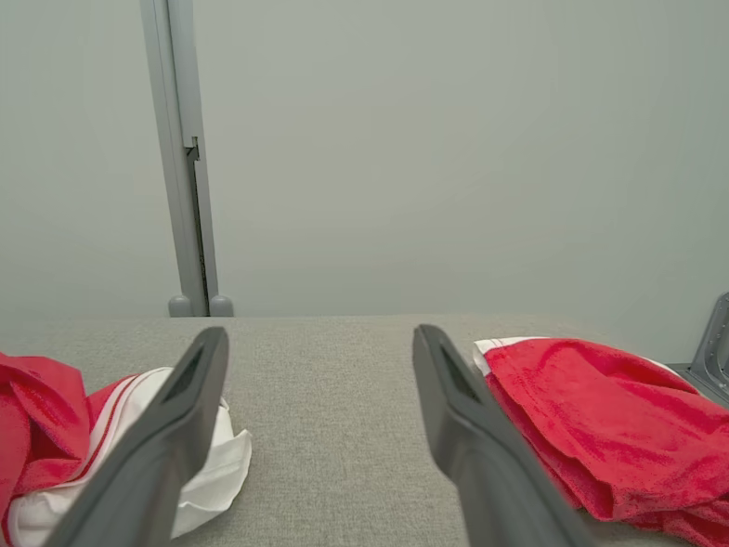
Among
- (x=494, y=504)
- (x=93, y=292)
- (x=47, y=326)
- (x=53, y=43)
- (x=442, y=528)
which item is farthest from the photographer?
(x=93, y=292)

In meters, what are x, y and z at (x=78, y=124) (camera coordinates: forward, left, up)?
(0.624, 0.422, 0.219)

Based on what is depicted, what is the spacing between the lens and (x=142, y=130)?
2.106 ft

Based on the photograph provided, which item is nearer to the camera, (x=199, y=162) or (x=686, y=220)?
(x=199, y=162)

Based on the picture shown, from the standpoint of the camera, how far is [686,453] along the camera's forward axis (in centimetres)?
25.2

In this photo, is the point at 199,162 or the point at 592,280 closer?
the point at 199,162

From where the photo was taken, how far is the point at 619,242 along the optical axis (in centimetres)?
83.7

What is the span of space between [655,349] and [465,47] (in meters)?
0.682

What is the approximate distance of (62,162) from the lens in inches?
25.21

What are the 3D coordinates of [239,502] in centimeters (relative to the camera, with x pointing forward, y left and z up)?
(23.5, 6.6, -12.0)

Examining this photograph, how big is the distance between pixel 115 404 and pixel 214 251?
518 millimetres

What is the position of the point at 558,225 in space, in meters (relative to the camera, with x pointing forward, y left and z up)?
(0.805, -0.318, 0.080)

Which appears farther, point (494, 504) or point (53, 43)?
point (53, 43)

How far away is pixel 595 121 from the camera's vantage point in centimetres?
74.2

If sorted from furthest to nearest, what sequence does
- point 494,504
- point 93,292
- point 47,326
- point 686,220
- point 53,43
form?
point 686,220 > point 93,292 > point 53,43 > point 47,326 > point 494,504

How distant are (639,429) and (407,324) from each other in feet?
0.725

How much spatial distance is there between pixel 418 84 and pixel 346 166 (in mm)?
158

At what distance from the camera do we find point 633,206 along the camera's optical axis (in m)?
0.812

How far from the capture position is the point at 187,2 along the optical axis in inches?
23.05

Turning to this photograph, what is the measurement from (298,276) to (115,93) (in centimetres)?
39.5

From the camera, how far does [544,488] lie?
0.069 meters

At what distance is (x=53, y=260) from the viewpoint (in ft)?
2.286
